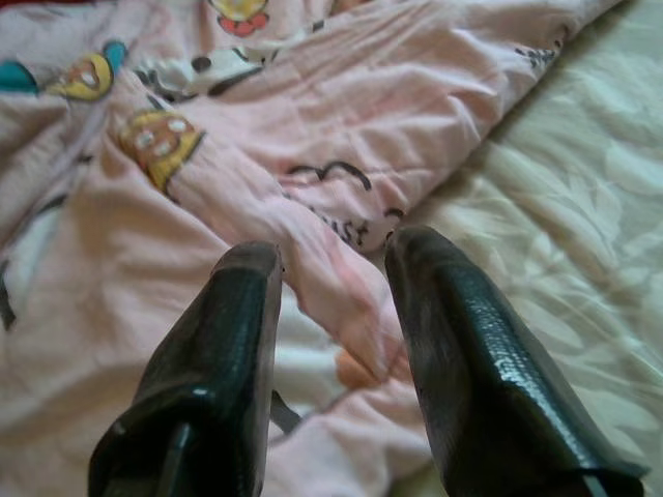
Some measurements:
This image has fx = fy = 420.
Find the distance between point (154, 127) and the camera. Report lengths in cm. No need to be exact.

26 centimeters

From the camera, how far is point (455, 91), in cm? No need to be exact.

29 centimeters

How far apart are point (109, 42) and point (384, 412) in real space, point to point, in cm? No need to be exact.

42 centimeters

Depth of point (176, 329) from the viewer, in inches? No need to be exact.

3 inches

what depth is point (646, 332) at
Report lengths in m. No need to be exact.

0.22 meters

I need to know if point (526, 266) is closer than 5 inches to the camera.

no

